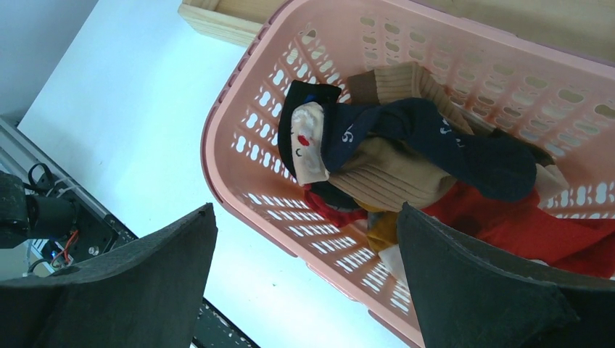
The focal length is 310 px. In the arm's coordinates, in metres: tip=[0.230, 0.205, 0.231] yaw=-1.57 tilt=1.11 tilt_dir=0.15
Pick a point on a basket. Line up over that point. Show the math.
Basket: at (537, 90)
Spot straight below the gripper: (364, 225)
Error right in the image ≈ 0.139 m
Error up in the image ≈ 0.087 m
Image right, in the arm's axes = (cos(yaw), sin(yaw)) = (cos(-1.57), sin(-1.57)) = (0.001, -1.000)
Image up, in the arm's axes = (-sin(yaw), cos(yaw)) = (1.000, 0.001)
Move = error right × image right + error up × image up = 0.139 × (0.001, -1.000) + 0.087 × (1.000, 0.001) = (0.087, -0.139) m
Target = tip + move = (0.230, 0.205) + (0.087, -0.139) = (0.317, 0.066) m
Distance to move = √(0.087² + (-0.139)²) = 0.164 m
Lined up before the move (within 0.02 m)? 0.164 ≥ 0.02, so no
